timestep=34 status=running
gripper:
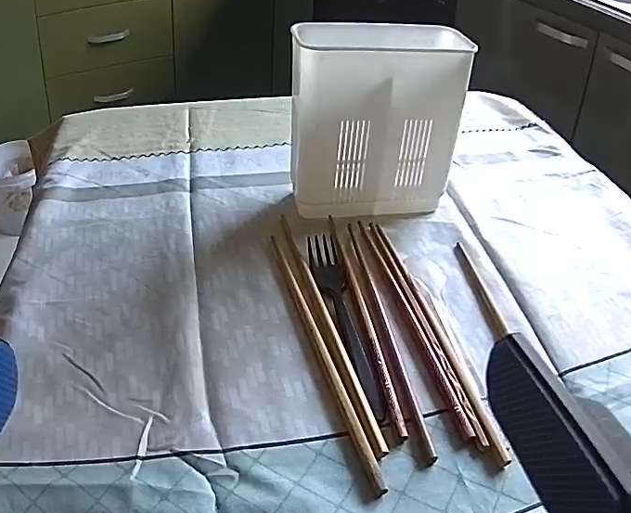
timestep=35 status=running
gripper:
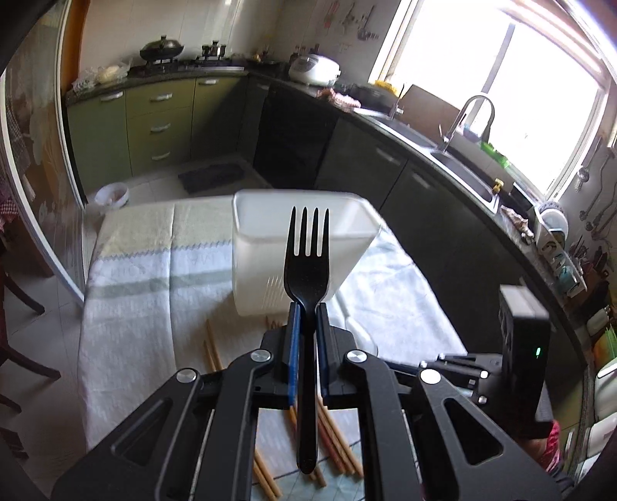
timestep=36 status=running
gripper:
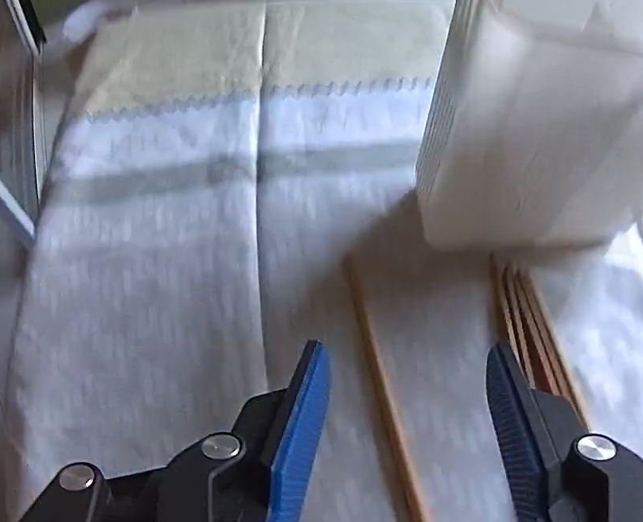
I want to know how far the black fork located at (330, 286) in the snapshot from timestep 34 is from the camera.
Roughly 43 cm.
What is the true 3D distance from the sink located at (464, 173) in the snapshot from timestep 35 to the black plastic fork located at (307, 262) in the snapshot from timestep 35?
Roughly 125 cm.
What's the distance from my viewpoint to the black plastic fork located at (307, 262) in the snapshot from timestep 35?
Roughly 14 cm.
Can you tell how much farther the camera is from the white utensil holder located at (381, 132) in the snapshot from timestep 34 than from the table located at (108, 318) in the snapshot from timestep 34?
Roughly 6 cm.
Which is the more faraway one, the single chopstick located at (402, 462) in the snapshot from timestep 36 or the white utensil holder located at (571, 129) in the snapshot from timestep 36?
The single chopstick.
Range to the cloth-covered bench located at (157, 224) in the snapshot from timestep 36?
Roughly 28 cm.
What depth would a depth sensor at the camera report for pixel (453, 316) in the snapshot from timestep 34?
Roughly 42 cm.
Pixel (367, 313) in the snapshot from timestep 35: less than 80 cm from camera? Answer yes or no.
Yes.
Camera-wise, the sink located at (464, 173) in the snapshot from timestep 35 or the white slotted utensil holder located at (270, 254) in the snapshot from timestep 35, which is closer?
The white slotted utensil holder.
